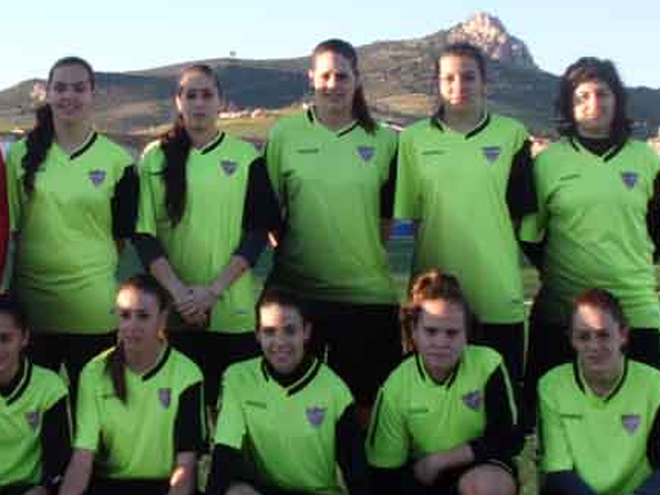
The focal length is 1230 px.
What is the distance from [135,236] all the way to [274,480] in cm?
87

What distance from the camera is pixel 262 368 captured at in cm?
352

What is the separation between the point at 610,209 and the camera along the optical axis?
374 centimetres

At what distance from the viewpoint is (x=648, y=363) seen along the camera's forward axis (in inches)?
150

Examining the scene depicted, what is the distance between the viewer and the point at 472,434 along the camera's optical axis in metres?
3.57

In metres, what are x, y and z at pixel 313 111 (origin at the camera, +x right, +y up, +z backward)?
(-0.06, 0.43, -3.88)

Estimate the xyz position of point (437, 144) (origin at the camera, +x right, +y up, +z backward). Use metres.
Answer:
(0.32, 0.31, -3.78)

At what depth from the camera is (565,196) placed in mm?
3759

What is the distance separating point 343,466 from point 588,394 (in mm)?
738

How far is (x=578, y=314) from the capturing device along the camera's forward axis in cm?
356

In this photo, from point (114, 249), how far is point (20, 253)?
11.4 inches

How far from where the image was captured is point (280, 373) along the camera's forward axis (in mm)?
3488

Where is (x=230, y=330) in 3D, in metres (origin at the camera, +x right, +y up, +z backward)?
(-0.31, -0.26, -3.79)

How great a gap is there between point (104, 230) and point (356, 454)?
1044 mm

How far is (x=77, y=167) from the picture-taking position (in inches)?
147

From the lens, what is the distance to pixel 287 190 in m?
3.87

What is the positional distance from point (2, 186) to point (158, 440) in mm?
947

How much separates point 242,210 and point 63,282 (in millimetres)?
592
